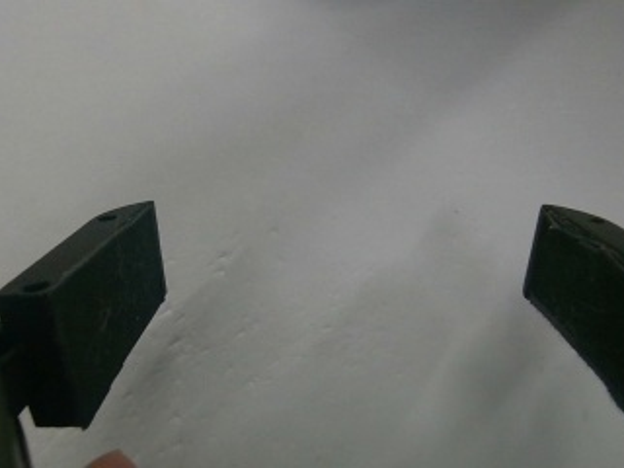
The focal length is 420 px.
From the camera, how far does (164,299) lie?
0.360 ft

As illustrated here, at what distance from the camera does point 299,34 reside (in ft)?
0.533

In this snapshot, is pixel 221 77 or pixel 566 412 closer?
pixel 566 412

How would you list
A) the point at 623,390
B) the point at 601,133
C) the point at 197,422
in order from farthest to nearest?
the point at 601,133 > the point at 197,422 > the point at 623,390

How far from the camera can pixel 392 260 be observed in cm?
12.0

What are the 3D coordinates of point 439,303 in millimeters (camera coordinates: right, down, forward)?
(35, 19, 115)

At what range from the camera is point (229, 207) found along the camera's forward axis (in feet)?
0.415

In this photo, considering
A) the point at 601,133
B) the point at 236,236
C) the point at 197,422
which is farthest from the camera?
the point at 601,133

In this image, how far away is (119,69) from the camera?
15.2 centimetres

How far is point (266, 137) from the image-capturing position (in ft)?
0.456

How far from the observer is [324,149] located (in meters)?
0.137

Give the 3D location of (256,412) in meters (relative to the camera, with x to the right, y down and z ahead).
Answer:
(-0.013, 0.043, 0.101)

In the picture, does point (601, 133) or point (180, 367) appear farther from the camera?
point (601, 133)

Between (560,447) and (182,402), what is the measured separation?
0.298ft

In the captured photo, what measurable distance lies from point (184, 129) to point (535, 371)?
126 millimetres

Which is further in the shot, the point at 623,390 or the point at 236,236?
the point at 236,236

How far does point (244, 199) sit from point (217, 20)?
8.4cm

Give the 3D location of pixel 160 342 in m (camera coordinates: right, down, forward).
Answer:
(-0.038, 0.028, 0.108)

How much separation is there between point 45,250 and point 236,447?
7.6cm

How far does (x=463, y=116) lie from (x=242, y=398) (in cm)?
11.5

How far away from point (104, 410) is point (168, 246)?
0.044 m

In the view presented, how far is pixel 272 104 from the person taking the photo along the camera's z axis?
14.6 centimetres

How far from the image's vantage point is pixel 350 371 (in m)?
0.106
